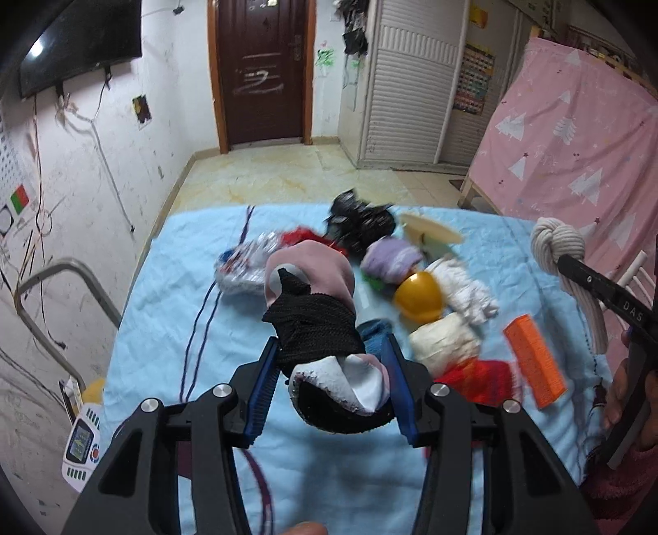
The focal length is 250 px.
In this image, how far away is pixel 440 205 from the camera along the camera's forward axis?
5.557ft

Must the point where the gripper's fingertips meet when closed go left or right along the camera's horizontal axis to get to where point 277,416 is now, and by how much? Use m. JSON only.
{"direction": "left", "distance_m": 0.036}

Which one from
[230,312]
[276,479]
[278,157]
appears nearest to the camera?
[276,479]

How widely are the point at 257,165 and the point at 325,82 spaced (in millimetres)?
1003

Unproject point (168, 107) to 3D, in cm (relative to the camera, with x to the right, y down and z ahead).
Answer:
(-125.5, -134.3, 131.0)

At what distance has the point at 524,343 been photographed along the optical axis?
0.178 metres

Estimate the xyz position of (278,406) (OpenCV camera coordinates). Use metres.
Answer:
(-0.036, 0.087, 0.158)

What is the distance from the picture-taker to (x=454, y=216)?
1.012 feet

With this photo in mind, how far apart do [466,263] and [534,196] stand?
1349 millimetres

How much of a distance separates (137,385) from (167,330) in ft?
0.190

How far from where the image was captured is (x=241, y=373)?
8.8 cm

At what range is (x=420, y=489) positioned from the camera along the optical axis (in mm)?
120

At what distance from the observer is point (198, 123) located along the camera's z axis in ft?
5.835

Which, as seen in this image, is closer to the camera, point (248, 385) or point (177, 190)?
point (248, 385)

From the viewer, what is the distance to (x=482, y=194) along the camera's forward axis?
1427mm

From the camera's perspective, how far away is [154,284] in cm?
21.2

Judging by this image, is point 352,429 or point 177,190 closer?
point 352,429

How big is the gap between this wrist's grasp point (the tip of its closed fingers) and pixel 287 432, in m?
0.075

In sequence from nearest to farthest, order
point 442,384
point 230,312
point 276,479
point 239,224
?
point 442,384 < point 276,479 < point 230,312 < point 239,224

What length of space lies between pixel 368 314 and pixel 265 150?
7.837 ft

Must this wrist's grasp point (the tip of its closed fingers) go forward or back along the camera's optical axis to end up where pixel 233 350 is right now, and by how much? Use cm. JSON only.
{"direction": "forward", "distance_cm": 5.2}

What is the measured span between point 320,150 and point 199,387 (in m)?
2.358

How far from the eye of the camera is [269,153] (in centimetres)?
207.2

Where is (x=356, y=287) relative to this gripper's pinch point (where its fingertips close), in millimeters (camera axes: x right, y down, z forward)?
(24, -29, 100)

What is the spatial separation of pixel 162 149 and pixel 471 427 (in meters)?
2.046

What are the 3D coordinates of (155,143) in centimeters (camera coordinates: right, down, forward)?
(-118.0, -92.1, 121.0)

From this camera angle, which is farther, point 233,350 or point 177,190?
point 177,190
